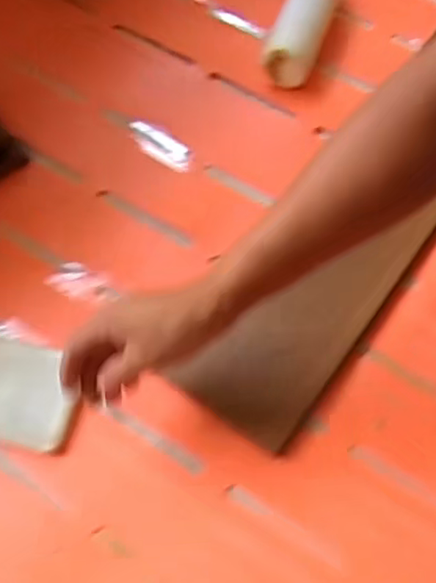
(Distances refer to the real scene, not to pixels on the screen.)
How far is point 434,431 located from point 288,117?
427mm

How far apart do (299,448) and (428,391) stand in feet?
0.485

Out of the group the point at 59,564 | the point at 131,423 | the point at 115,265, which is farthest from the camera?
the point at 115,265

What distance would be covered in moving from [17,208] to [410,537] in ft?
1.823

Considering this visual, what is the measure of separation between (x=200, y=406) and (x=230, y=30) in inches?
20.46

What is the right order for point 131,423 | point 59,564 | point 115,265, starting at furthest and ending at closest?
point 115,265, point 131,423, point 59,564

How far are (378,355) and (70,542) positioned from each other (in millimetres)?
350

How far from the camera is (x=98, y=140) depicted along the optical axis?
0.748m

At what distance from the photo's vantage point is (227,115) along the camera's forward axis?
0.759 m

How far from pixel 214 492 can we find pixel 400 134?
374mm

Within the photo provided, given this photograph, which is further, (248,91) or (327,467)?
(248,91)

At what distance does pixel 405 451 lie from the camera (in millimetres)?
559

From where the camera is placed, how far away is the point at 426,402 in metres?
0.568

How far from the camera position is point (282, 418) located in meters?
0.580

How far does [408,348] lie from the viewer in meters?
0.591

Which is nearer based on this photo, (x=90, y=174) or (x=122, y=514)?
(x=122, y=514)

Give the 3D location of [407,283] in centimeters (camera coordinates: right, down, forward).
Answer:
(20.9, -0.7, 60.8)

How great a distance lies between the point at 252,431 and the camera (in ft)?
1.897

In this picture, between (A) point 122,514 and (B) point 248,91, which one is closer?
(A) point 122,514

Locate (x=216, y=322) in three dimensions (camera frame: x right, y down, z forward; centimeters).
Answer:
(0.1, 2.7, 46.6)

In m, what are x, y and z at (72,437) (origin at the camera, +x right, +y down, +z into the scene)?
(-0.141, 0.147, 0.593)

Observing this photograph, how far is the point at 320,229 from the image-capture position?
1.405ft

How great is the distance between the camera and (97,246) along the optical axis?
0.714 m
